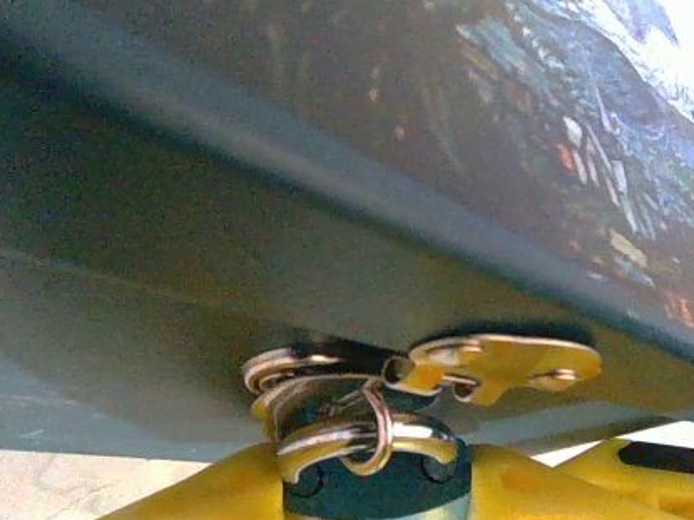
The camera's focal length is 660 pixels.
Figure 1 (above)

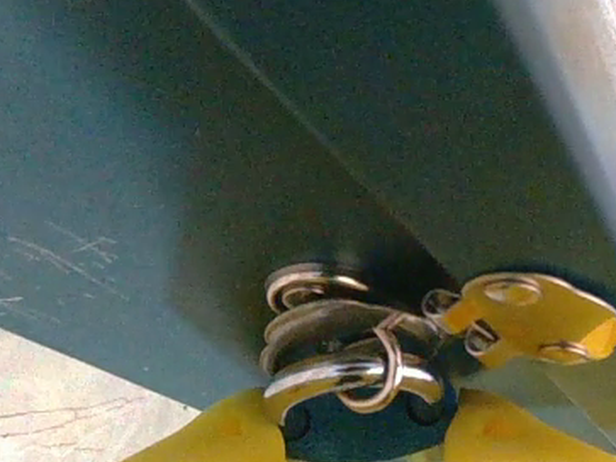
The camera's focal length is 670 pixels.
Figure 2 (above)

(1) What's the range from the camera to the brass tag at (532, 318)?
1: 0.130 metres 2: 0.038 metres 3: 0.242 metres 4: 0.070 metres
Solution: 4
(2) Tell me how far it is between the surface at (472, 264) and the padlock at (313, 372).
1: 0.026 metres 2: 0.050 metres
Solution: 1
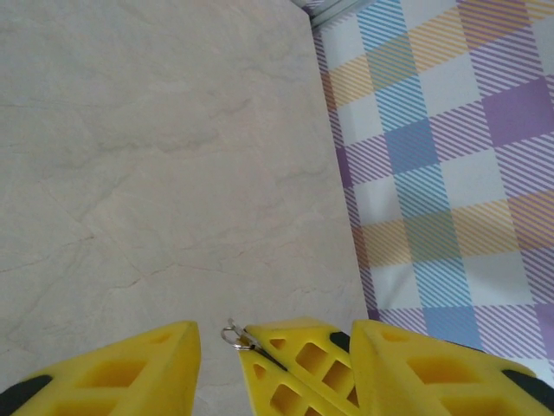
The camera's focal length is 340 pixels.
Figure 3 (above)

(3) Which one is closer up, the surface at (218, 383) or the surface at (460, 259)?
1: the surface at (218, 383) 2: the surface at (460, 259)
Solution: 1
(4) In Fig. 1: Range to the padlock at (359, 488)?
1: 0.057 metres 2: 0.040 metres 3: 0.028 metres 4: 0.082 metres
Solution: 4
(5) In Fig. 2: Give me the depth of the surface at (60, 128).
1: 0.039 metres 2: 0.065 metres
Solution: 2
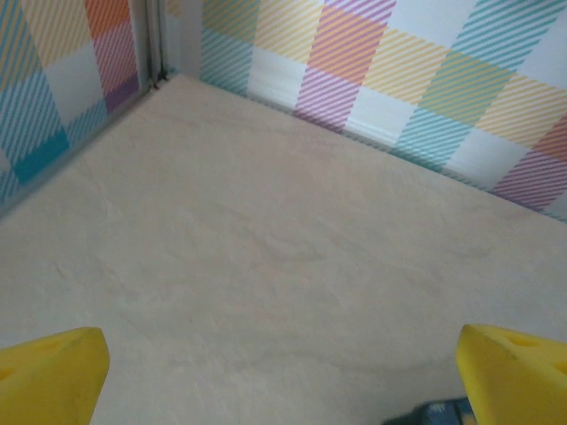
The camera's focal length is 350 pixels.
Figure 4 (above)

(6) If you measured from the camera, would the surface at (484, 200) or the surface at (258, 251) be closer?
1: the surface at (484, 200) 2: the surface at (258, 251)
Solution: 2
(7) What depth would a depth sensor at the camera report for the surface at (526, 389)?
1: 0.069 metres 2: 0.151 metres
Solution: 1
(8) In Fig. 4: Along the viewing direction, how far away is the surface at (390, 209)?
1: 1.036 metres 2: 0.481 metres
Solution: 2
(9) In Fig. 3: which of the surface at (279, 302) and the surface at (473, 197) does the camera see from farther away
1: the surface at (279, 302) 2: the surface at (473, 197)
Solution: 2
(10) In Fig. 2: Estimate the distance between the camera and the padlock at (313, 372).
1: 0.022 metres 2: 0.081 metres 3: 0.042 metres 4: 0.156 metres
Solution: 2
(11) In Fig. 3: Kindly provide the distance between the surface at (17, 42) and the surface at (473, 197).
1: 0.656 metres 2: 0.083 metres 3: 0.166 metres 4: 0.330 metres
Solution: 1
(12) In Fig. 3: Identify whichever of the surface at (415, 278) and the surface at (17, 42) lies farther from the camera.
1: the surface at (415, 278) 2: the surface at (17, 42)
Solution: 1
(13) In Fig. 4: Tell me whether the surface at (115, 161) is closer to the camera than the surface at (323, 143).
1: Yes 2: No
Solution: 1
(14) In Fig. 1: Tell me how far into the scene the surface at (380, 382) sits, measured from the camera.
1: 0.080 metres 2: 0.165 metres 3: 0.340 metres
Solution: 1
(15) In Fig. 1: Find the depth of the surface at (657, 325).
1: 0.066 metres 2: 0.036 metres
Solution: 1
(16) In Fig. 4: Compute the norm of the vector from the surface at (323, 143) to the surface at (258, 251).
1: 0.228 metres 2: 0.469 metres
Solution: 1
